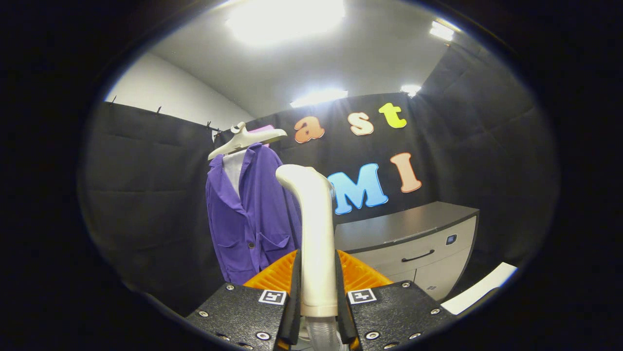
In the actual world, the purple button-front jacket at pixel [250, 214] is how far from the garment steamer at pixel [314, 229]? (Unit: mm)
~424 millimetres
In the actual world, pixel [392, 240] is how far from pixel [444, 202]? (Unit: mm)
~720 millimetres
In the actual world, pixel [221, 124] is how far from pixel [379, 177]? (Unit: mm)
~2587 millimetres
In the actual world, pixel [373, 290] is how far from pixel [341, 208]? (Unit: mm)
~968 millimetres
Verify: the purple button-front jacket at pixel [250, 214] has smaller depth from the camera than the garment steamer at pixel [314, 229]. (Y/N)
N
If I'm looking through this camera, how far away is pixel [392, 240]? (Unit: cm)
Looks like 41.8 centimetres.
